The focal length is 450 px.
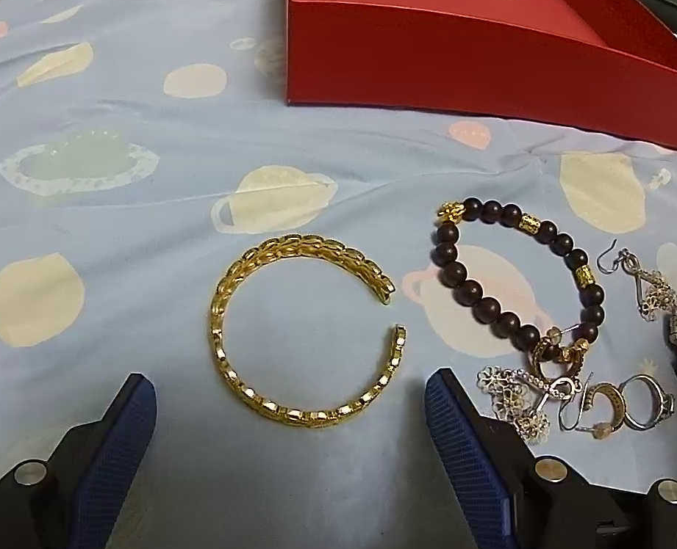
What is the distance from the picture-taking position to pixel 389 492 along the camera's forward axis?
11.1cm

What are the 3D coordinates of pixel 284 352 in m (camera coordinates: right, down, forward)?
(-0.015, 0.022, 0.128)

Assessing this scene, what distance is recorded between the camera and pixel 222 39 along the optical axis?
0.209 m

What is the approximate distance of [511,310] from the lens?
0.144 meters

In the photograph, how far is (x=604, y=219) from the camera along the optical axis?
0.169 m

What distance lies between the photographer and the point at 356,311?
0.137 metres

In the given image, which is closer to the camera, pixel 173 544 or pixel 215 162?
pixel 173 544

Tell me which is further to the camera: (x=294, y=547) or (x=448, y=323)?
(x=448, y=323)

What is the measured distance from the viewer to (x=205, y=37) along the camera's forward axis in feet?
0.686

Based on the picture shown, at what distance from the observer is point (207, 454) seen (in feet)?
0.361

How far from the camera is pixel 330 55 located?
161mm

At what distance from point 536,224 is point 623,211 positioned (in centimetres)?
5.6

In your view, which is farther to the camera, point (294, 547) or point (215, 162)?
point (215, 162)

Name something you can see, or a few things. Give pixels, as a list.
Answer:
- gold cuff bracelet (301, 328)

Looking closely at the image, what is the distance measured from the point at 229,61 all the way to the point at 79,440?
0.183 meters

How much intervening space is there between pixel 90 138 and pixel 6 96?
76 millimetres

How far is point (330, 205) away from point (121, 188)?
77mm

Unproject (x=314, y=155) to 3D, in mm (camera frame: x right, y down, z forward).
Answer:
(-9, -45, 169)
